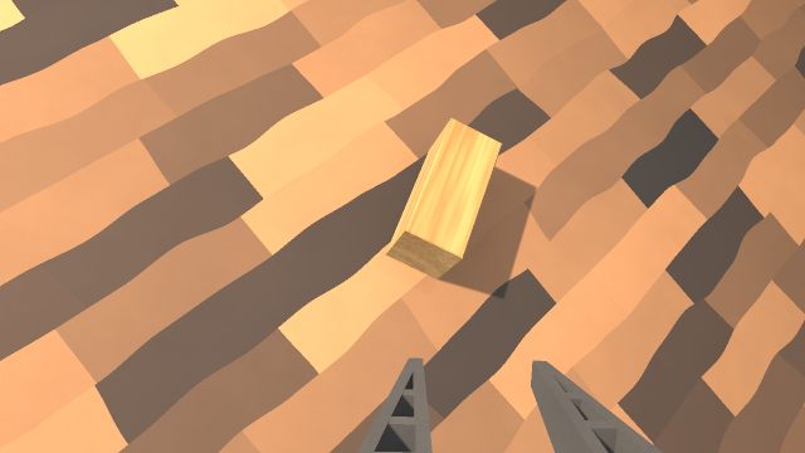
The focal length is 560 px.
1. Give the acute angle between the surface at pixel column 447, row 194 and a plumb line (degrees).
~90°.
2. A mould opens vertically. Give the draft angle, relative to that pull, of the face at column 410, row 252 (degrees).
~0°.
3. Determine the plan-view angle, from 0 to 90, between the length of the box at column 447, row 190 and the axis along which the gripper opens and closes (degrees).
~70°.
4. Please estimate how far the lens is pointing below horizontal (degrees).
~63°.
